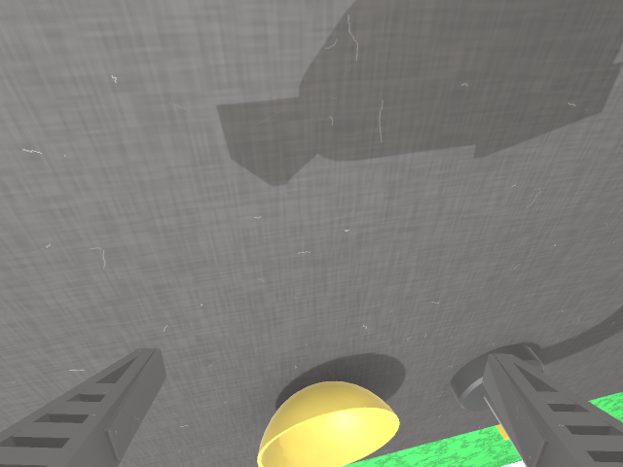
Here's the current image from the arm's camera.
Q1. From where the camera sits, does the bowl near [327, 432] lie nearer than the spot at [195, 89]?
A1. no

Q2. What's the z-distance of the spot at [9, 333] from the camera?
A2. 18 centimeters

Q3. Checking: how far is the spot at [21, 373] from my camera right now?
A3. 20 centimeters

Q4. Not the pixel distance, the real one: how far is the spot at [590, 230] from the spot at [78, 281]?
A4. 32 centimeters

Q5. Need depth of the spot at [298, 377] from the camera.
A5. 27 centimeters

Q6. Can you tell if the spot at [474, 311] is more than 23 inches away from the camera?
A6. no

